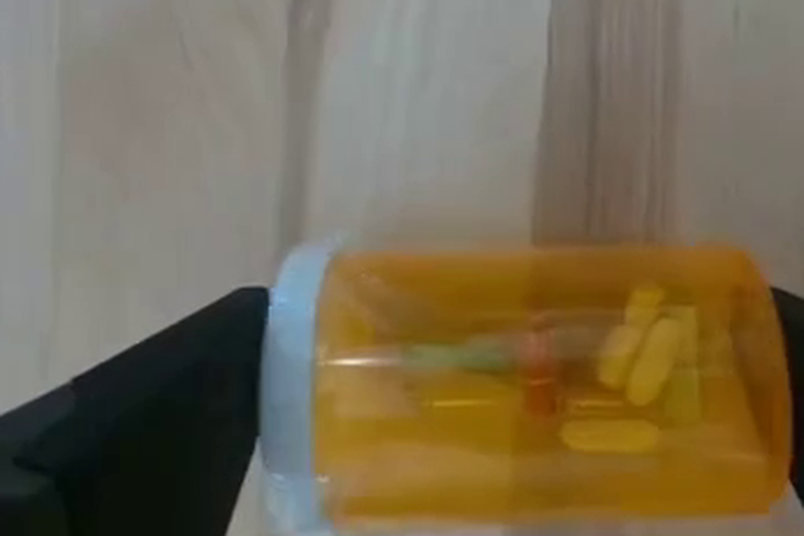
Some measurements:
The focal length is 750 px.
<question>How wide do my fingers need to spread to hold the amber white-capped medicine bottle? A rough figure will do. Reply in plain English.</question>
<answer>The width across the amber white-capped medicine bottle works out to 0.04 metres.</answer>
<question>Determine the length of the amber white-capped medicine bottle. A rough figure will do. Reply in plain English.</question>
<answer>In real life, the amber white-capped medicine bottle is about 0.07 metres long.</answer>
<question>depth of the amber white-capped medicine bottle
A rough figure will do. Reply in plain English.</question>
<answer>Relative to the camera, the amber white-capped medicine bottle sits at a depth of 0.10 metres.</answer>
